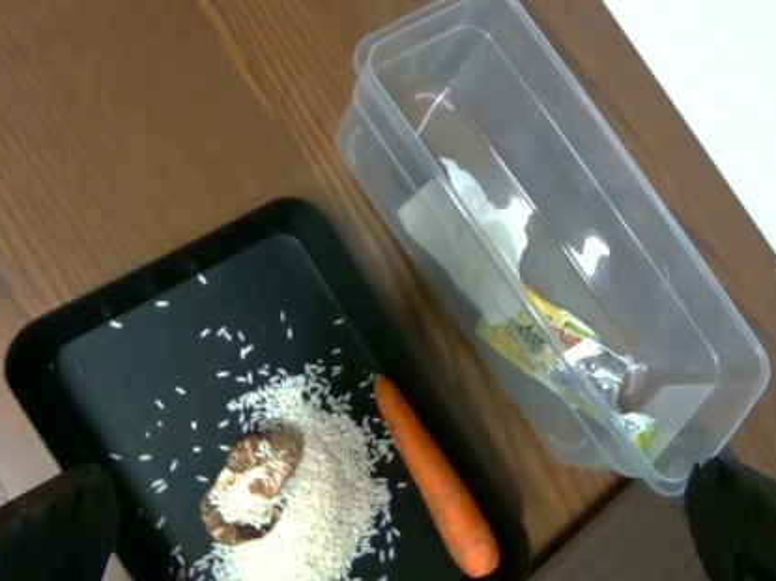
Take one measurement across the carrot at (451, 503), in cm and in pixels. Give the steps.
Actual size ≈ 13.1 cm
Edge pixels: (388, 379), (487, 574)
Apparent size = √((487 − 388)² + (574 − 379)²) = 219 px
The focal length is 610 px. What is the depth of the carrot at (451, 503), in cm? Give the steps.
Depth = focal length × actual size / apparent size = 610 × 13.1 / 219 = 36.5 cm
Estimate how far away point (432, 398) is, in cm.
40.6
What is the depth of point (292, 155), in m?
0.419
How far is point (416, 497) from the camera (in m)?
0.388
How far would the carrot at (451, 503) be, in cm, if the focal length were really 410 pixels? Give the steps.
Depth = focal length × actual size / apparent size = 410 × 13.1 / 219 = 24.5 cm
